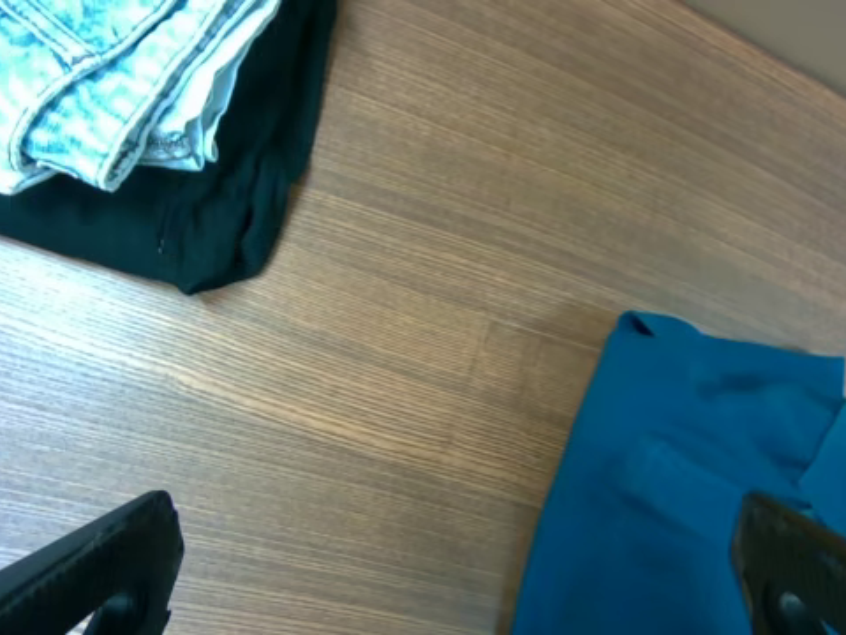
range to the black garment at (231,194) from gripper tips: 0.26 m
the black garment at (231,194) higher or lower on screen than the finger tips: higher
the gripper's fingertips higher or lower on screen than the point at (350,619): higher
